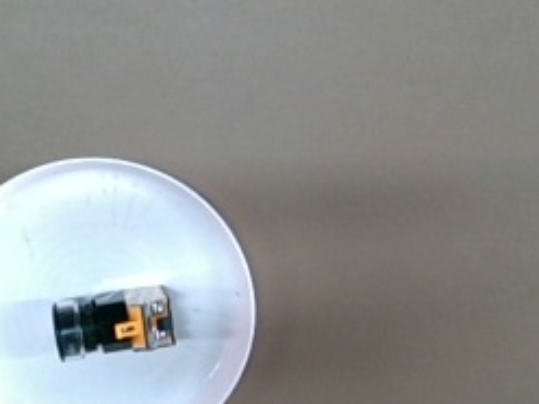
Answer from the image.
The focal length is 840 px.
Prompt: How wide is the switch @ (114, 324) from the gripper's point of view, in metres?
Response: roughly 0.034 metres

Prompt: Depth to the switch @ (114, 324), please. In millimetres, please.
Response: Roughly 474 millimetres from the viewpoint.

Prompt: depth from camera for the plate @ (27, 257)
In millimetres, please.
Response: 499 millimetres or so.

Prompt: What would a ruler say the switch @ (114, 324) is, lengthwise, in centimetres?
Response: Estimated 6.5 centimetres.

